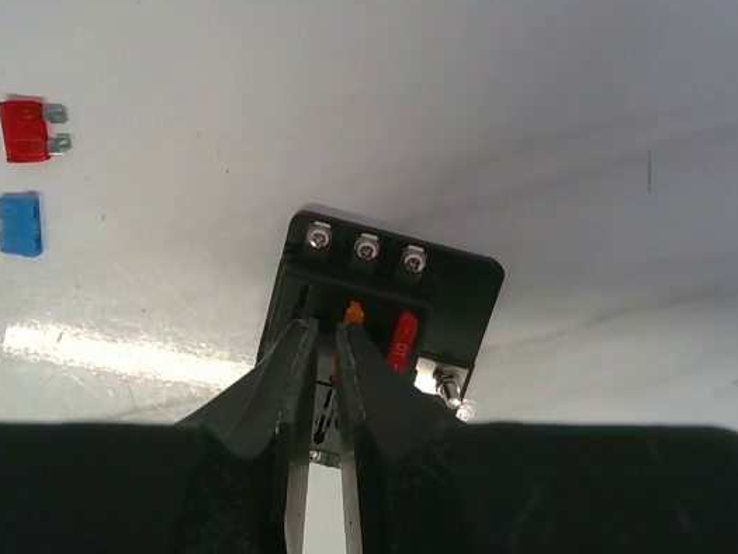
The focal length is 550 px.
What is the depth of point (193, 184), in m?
0.176
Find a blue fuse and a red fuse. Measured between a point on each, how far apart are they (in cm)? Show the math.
Blue fuse: at (17, 210), depth ≈ 17.6 cm
Red fuse: at (24, 118), depth ≈ 17.0 cm
Offset in the image plane ≈ 2.8 cm
Depth offset = 17.6 − 17.0 = 0.6 cm
Straight-line distance = √(offset in the image plane² + depth offset²) = √(2.8² + 0.6²) = 2.9 cm
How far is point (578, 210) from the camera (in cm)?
17.7
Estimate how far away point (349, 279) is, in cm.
17.2
